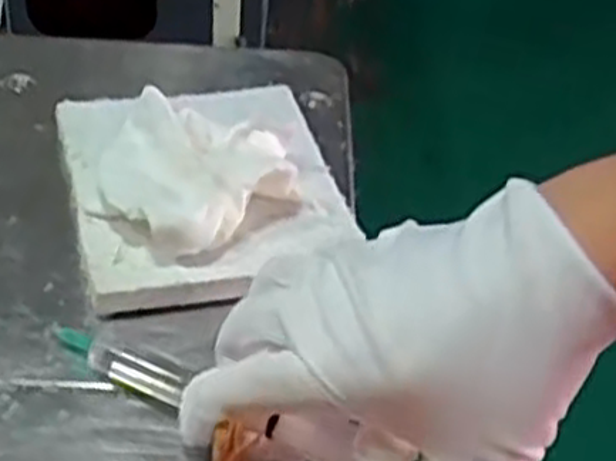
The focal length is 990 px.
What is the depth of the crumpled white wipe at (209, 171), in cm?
49.0
